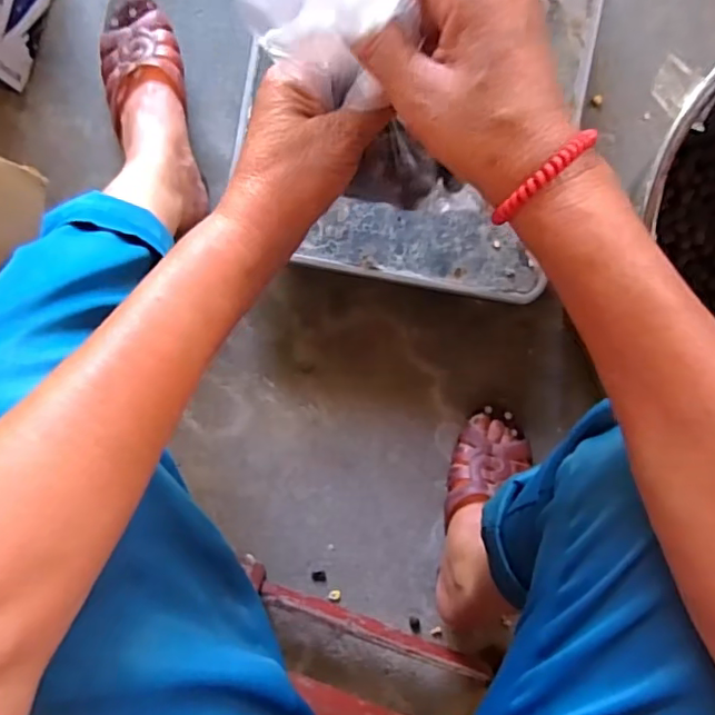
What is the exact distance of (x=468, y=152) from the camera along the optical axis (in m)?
0.24

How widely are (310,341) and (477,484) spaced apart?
233 mm

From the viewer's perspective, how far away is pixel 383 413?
69.6 cm

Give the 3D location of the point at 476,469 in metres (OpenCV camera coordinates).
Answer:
(0.123, 0.116, 0.649)

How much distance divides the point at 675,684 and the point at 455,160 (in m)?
0.25

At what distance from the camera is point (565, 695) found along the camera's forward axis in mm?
323

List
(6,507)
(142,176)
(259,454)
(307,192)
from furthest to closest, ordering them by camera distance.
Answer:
(259,454) > (142,176) > (307,192) > (6,507)

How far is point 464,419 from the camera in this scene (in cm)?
68.9

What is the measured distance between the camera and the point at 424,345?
27.25 inches

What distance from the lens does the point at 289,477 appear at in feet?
2.29

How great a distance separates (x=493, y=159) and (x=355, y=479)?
20.11 inches

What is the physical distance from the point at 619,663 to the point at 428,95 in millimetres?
274

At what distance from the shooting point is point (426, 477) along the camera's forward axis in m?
0.70

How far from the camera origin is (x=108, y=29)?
2.093 feet

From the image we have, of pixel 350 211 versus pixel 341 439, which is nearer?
pixel 350 211

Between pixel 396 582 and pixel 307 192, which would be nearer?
pixel 307 192

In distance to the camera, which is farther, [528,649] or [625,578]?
[528,649]

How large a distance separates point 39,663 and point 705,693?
11.20 inches

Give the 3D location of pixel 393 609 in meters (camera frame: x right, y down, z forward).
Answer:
(0.039, 0.281, 0.701)

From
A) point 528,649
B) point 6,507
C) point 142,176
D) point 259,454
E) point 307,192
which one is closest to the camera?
point 6,507

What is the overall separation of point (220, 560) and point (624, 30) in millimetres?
688

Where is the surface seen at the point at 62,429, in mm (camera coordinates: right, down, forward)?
(-118, 29, 250)

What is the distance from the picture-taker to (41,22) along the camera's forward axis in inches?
26.48
